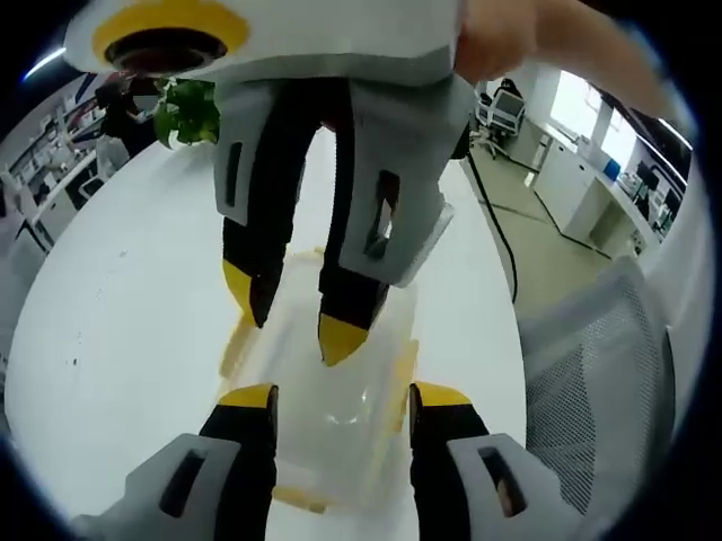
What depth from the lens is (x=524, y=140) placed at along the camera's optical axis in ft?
6.669

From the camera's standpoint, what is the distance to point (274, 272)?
4.55 inches

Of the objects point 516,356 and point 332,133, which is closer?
point 516,356

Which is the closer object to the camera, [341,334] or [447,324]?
[341,334]

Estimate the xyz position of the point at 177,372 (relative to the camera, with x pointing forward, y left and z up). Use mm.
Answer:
(182, 183, -102)

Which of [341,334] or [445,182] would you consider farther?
[445,182]

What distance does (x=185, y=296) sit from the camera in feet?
0.778

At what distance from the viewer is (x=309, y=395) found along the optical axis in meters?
0.188

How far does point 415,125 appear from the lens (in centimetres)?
4.9

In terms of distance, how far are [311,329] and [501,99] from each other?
317.1 cm

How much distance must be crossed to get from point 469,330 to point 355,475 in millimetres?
183

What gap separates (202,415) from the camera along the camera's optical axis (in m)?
0.161

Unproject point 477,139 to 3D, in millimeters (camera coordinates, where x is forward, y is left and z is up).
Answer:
(2504, -1647, 1796)

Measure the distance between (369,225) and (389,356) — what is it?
0.173m

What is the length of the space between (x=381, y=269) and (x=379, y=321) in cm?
17.0

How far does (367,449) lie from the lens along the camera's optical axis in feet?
0.524

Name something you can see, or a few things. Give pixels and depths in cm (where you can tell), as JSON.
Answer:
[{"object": "white bench", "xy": [113, 338]}, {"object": "mesh chair", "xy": [598, 383]}, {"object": "green plant", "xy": [186, 111], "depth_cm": 32.0}]

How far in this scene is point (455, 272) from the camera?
281 millimetres
